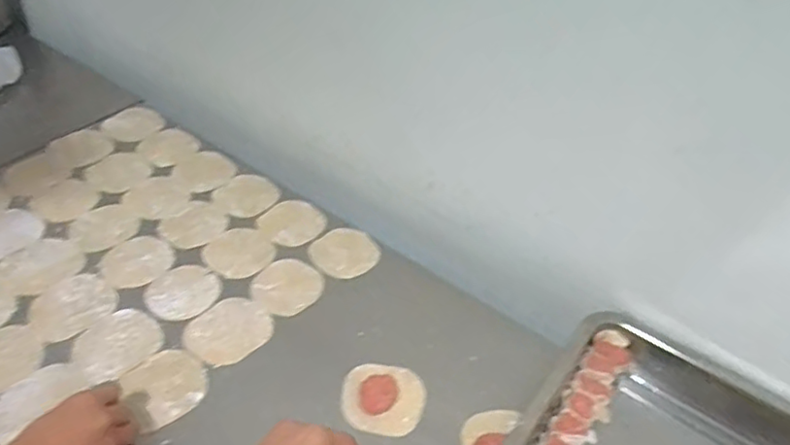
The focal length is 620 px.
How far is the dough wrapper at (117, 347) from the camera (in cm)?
64.9
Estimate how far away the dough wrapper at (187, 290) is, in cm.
69.8
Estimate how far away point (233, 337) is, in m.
0.67
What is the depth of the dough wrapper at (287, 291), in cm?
71.7
